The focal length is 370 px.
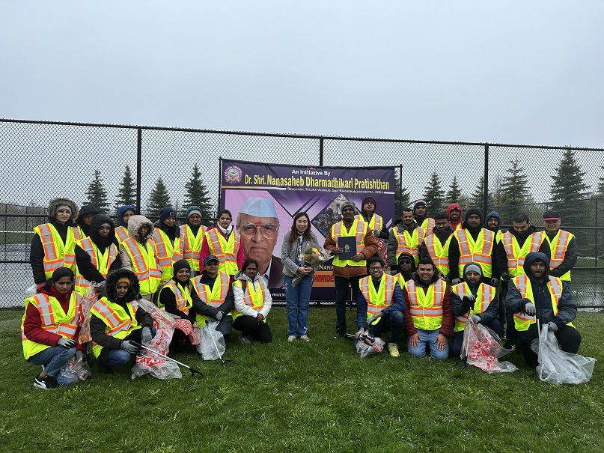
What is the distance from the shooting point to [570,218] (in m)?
12.4

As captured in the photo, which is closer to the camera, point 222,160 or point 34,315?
point 34,315

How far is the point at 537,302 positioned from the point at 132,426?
4538 mm

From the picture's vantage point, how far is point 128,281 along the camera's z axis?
4145mm

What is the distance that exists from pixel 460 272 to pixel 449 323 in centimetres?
84

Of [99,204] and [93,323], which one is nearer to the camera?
[93,323]

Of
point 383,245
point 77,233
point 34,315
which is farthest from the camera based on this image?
point 383,245

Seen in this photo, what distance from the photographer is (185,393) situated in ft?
11.9

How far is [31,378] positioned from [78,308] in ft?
2.84

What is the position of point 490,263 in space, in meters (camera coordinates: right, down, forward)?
(2.74, 0.53, 5.31)

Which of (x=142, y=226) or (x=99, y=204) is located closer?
(x=142, y=226)

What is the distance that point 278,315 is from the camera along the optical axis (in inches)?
267

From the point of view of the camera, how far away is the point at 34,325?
3.84 meters

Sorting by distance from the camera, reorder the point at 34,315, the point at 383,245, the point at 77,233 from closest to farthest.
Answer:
the point at 34,315, the point at 77,233, the point at 383,245

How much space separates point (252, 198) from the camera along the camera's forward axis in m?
6.92

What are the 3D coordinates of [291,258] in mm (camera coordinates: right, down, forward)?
(-155, 476, 5406)

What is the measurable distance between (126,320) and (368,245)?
3.40m

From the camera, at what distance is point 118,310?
4125 mm

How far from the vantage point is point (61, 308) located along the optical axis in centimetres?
397

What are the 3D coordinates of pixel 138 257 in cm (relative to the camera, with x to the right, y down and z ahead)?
(-218, 42, 486)

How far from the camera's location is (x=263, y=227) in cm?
696

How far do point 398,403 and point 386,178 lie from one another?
15.4ft

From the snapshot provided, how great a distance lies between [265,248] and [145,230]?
8.31ft
